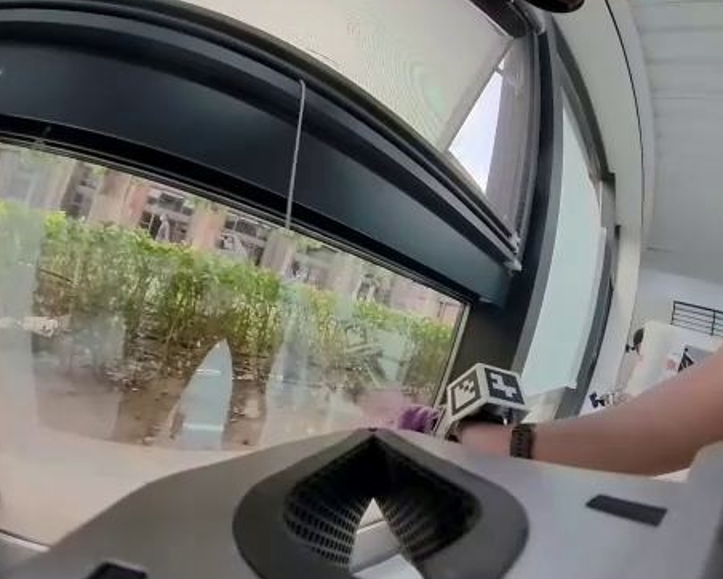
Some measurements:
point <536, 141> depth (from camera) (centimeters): 37.0
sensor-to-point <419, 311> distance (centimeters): 38.5
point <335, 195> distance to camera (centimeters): 19.4
